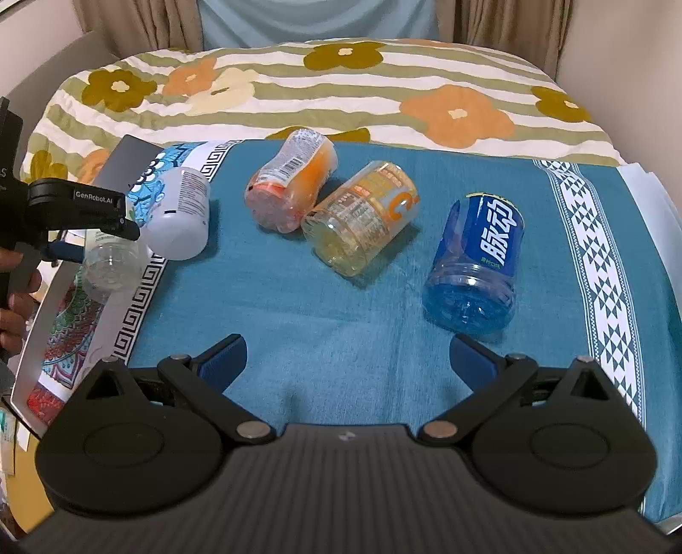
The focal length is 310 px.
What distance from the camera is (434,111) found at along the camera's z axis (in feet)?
2.24

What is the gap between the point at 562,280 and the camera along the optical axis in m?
0.23

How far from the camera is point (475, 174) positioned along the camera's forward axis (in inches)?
12.13

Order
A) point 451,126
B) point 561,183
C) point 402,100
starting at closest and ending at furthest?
point 561,183 < point 451,126 < point 402,100

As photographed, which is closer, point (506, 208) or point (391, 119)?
point (506, 208)

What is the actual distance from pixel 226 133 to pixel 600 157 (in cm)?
88.3

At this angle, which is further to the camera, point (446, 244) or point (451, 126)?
point (451, 126)

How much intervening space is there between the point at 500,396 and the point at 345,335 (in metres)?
0.17

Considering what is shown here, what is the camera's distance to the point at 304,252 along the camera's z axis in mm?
268

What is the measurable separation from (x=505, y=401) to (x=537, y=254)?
0.23m

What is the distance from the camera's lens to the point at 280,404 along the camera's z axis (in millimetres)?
200

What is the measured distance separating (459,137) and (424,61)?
1.285 feet

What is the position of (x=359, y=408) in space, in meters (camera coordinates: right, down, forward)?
(0.009, 0.097, 0.195)

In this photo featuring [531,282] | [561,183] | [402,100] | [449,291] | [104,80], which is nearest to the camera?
[449,291]

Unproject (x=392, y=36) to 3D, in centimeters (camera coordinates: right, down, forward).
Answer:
(21.4, -103.0, 118.1)

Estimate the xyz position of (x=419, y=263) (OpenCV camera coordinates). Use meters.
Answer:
(0.059, 0.001, 0.253)

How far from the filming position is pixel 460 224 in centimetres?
20.7

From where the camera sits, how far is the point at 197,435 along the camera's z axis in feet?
0.17

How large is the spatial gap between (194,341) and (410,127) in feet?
2.04

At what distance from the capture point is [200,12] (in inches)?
40.96

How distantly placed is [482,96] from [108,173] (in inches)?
36.45

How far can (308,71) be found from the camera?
32.58 inches

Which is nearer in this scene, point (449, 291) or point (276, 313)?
point (449, 291)
